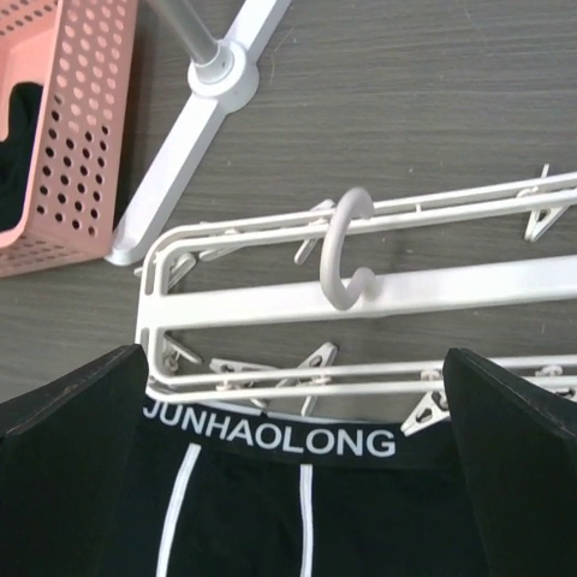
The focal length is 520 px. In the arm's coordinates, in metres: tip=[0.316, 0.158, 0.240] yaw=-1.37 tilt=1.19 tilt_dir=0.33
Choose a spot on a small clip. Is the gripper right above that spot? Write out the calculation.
Small clip: pixel (429, 414)
Spot straight below the gripper: (399, 411)
Gap right in the image ~ 0.021 m
Gap up in the image ~ -0.002 m
Image right, in the arm's axes = (cos(yaw), sin(yaw)) = (cos(-1.37), sin(-1.37)) = (0.199, -0.980)
Image up, in the arm's axes = (-sin(yaw), cos(yaw)) = (0.980, 0.199)
Move = gap right * image right + gap up * image up = 0.021 * (0.199, -0.980) + (-0.002) * (0.980, 0.199) = (0.002, -0.021) m
Target = tip + move = (0.316, 0.158) + (0.002, -0.021) = (0.318, 0.137) m
Length of the move = sqrt(0.002**2 + (-0.021)**2) = 0.021 m
Lined up (within 0.02 m)? 0.021 >= 0.02, so no
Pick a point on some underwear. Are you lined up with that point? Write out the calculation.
Underwear: pixel (274, 495)
Spot straight below the gripper: (399, 411)
Gap right in the image ~ -0.088 m
Gap up in the image ~ -0.056 m
Image right, in the arm's axes = (cos(yaw), sin(yaw)) = (cos(-1.37), sin(-1.37)) = (0.199, -0.980)
Image up, in the arm's axes = (-sin(yaw), cos(yaw)) = (0.980, 0.199)
Move = gap right * image right + gap up * image up = -0.088 * (0.199, -0.980) + (-0.056) * (0.980, 0.199) = (-0.072, 0.075) m
Target = tip + move = (0.316, 0.158) + (-0.072, 0.075) = (0.244, 0.233) m
Length of the move = sqrt((-0.072)**2 + 0.075**2) = 0.104 m
Lined up (within 0.02 m)? 0.104 >= 0.02, so no
